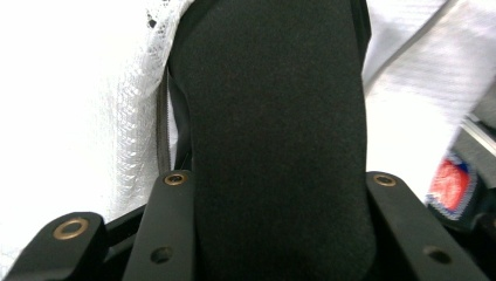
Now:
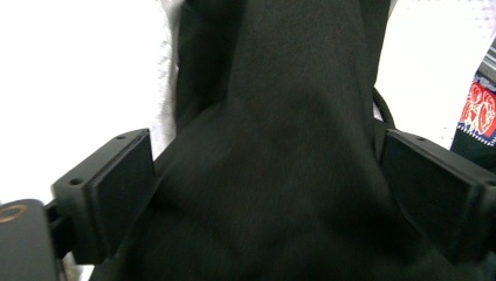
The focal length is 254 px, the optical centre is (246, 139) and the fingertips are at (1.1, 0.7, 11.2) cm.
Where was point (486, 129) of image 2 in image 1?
[451, 203]
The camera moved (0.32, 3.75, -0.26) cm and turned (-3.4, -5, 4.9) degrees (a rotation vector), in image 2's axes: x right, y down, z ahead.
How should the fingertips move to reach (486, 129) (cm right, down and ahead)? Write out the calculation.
Match in image 1: (451, 203)
Lens distortion: small
Corrected for the turn = (451, 203) rotated by (3.4, 5, -4.9) degrees = (492, 172)
Shift in y = 172 − 129 = 43 px
Pixels from centre = 172 − 139 = 33 px
Depth = (focal length × move down − pixels from centre × move ahead) ÷ shift = (254 × 3.75 − 33 × (-0.26)) ÷ 43 = (952.5 − (-8.58)) ÷ 43 = 961.08 ÷ 43 = 22.4 cm
Right of the camera = (x − centre x) × depth ÷ focal length = (486 − 246) × 22.4 ÷ 254 = 21.2 cm
Down from the camera = (y − centre y) × depth ÷ focal length = (129 − 139) × 22.4 ÷ 254 = -0.9 cm
From the fingertips = (right, down, depth) − fingertips = (21.2, -0.9, 22.4) − (1.1, 0.7, 11.2) = (20.1, -1.6, 11.2) cm
Between the fingers? no
